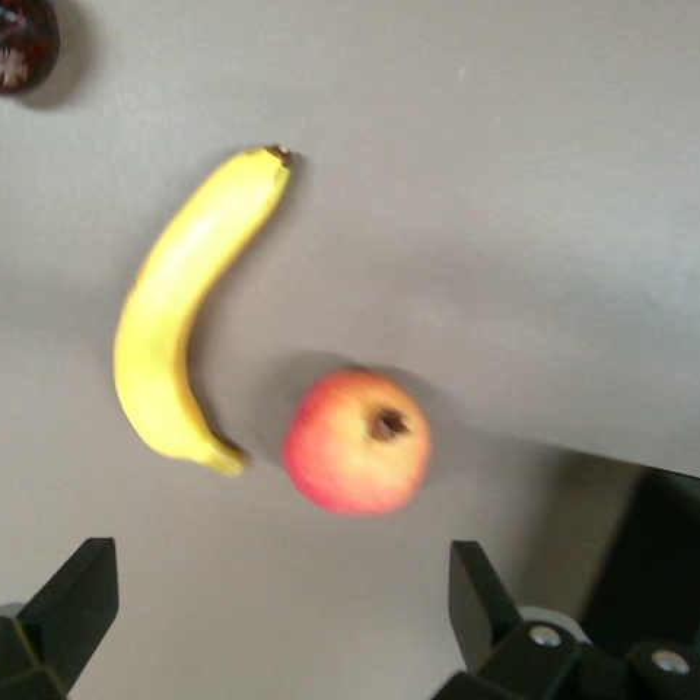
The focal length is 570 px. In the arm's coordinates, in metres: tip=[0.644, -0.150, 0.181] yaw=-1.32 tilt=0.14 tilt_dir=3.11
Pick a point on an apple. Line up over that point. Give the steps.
Apple: at (358, 438)
Where the gripper would land: (307, 424)
Offset right in the image ≈ 0.026 m
Offset up in the image ≈ -0.004 m
Image right, in the arm's axes = (cos(yaw), sin(yaw)) = (cos(-1.32), sin(-1.32)) = (0.248, -0.969)
Image up, in the arm's axes = (-sin(yaw), cos(yaw)) = (0.969, 0.248)
Move = offset right × image right + offset up × image up = 0.026 × (0.248, -0.969) + (-0.004) × (0.969, 0.248) = (0.003, -0.026) m
Target = tip + move = (0.644, -0.150) + (0.003, -0.026) = (0.647, -0.176) m
Distance to move = √(0.003² + (-0.026)²) = 0.026 m
Lined up before the move (within 0.02 m)? 0.026 ≥ 0.02, so no
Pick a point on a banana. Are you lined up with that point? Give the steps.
Banana: at (220, 218)
Where the gripper would land: (307, 424)
Offset right in the image ≈ -0.043 m
Offset up in the image ≈ 0.102 m
Image right, in the arm's axes = (cos(yaw), sin(yaw)) = (cos(-1.32), sin(-1.32)) = (0.248, -0.969)
Image up, in the arm's axes = (-sin(yaw), cos(yaw)) = (0.969, 0.248)
Move = offset right × image right + offset up × image up = -0.043 × (0.248, -0.969) + 0.102 × (0.969, 0.248) = (0.088, 0.067) m
Target = tip + move = (0.644, -0.150) + (0.088, 0.067) = (0.732, -0.083) m
Distance to move = √(0.088² + 0.067²) = 0.111 m
Lined up (within 0.02 m)? 0.111 ≥ 0.02, so no
